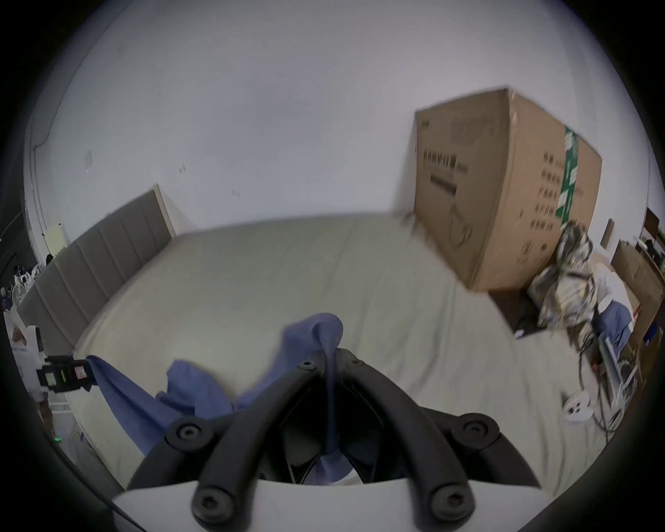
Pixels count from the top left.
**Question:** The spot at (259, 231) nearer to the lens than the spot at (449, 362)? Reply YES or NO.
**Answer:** NO.

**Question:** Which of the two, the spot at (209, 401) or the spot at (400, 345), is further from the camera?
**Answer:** spot at (400, 345)

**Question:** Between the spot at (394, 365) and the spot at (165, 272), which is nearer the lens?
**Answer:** spot at (394, 365)

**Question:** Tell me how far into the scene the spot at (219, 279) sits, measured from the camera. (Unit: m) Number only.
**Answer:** 0.585

